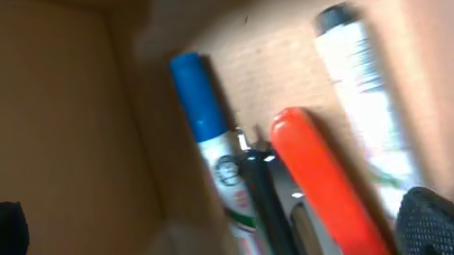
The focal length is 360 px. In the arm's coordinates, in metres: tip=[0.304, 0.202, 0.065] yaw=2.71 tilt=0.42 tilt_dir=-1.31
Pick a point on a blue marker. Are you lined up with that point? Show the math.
Blue marker: pixel (201, 115)
Where the gripper would land: (242, 160)
Error right in the image ~ -0.018 m
Error up in the image ~ 0.019 m
Image right, in the arm's axes = (cos(yaw), sin(yaw)) = (cos(2.71), sin(2.71)) = (-0.908, 0.418)
Image up, in the arm's axes = (-sin(yaw), cos(yaw)) = (-0.418, -0.908)
Move = error right * image right + error up * image up = -0.018 * (-0.908, 0.418) + 0.019 * (-0.418, -0.908) = (0.008, -0.025) m
New position = tip + move = (0.304, 0.202) + (0.008, -0.025) = (0.312, 0.177) m
Distance to move = sqrt(0.008**2 + (-0.025)**2) = 0.026 m
Lined up (within 0.02 m)? 0.026 >= 0.02, so no
